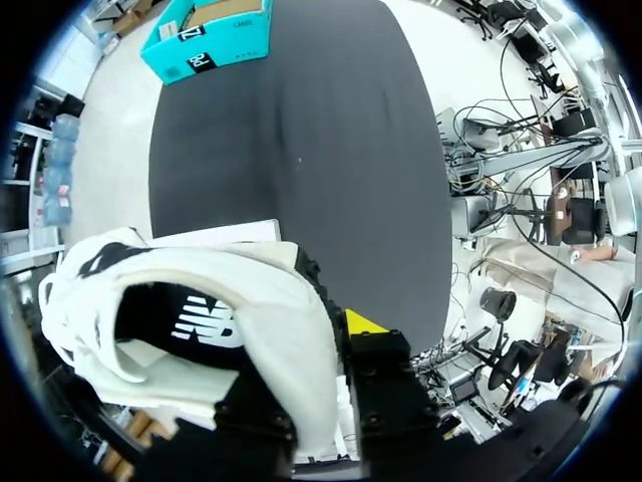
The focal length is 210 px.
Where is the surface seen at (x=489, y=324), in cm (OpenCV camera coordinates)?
(162.7, 87.9, 149.8)

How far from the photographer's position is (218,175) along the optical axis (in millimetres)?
375

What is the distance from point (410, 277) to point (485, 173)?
0.997 m

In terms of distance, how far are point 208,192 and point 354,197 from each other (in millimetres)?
300

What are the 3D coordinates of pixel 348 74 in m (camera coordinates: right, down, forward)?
(0.054, -0.380, 0.389)

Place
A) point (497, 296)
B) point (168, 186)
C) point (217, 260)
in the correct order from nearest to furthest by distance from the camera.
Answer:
point (217, 260) → point (168, 186) → point (497, 296)

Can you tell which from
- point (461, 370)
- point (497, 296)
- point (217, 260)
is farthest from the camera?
point (497, 296)

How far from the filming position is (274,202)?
0.397 metres

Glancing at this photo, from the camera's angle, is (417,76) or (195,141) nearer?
(195,141)

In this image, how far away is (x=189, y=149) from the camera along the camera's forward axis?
1.176 ft

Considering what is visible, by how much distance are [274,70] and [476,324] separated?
2226 mm

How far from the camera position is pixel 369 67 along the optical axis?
15.52 inches

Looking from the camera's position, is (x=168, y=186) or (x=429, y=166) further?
(x=429, y=166)

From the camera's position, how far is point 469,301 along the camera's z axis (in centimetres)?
141.1

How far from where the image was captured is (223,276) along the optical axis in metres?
0.078

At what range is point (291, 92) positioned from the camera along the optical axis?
14.87 inches

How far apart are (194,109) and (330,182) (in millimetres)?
364

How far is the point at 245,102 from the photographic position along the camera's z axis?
366 millimetres

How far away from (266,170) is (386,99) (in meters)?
0.323

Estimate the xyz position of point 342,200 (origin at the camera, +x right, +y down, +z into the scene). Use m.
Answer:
(0.034, -0.072, 0.416)

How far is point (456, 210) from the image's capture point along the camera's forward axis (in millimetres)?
1031

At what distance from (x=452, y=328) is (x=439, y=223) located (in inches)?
57.98
